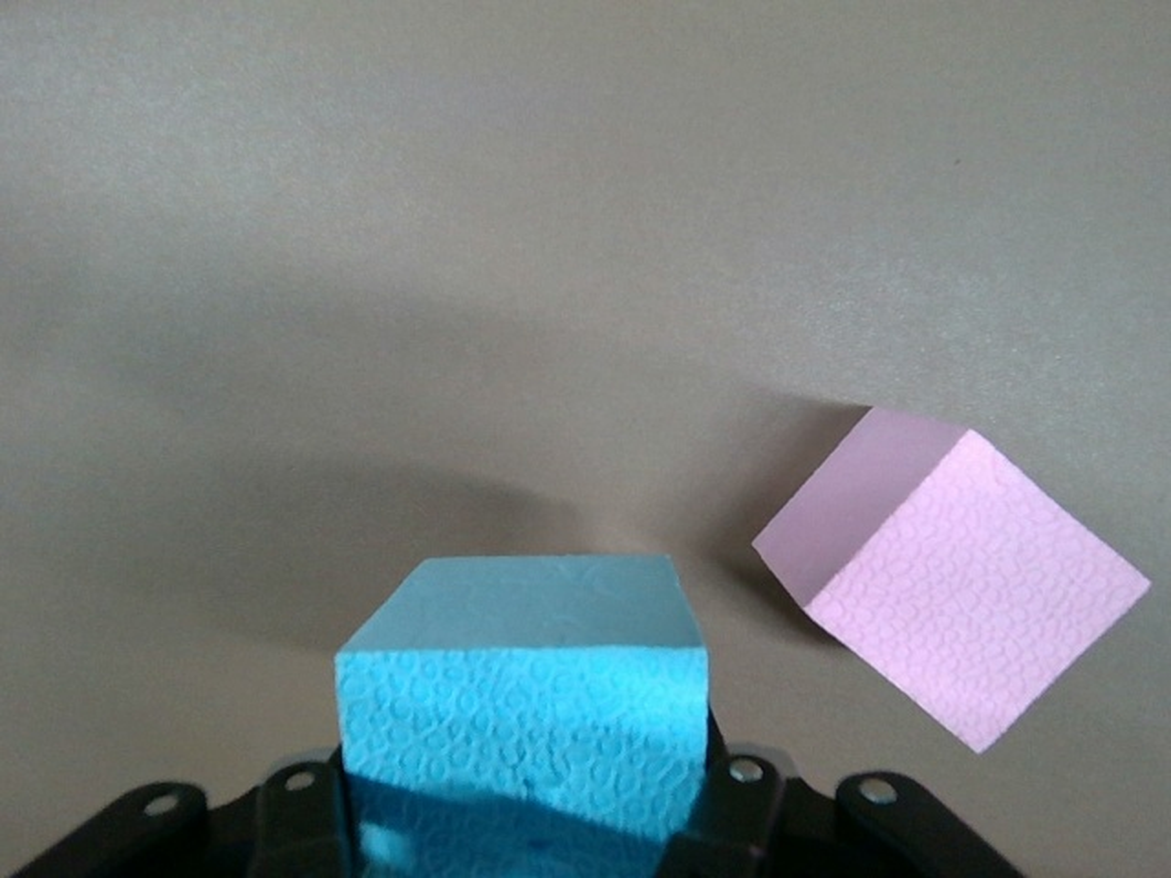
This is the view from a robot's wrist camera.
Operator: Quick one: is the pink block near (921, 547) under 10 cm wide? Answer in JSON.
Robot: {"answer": true}
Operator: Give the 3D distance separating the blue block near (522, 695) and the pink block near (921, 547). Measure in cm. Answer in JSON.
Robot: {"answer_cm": 10.7}
